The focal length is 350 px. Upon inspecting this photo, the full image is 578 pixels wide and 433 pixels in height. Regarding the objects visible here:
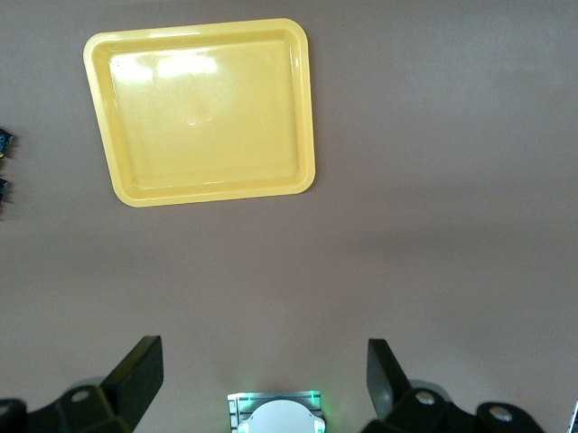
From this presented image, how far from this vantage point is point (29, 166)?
1.921 feet

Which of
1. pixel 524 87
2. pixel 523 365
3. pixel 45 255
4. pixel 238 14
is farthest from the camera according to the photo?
pixel 523 365

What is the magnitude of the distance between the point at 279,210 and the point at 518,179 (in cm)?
43.3

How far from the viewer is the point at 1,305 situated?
0.661 m

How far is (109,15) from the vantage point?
52.3 cm

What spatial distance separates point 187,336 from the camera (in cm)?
69.6

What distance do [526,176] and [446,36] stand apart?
0.286 metres

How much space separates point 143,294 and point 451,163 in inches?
24.20

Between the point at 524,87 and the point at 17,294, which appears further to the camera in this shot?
the point at 17,294

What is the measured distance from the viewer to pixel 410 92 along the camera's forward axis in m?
0.571

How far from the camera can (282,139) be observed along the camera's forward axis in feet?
1.932

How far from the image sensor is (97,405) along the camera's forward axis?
102mm

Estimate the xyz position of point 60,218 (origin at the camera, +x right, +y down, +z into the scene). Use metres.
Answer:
(-0.410, 0.002, 0.614)

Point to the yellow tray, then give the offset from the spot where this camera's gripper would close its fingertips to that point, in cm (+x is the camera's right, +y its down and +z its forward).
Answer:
[203,108], offset (-13.2, -23.8, 40.5)

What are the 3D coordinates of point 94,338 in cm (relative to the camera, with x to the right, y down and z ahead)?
(-39.2, 24.1, 68.9)

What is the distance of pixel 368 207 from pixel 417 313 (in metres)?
0.250

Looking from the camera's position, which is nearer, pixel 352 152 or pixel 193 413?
pixel 352 152

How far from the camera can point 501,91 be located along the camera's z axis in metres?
0.576
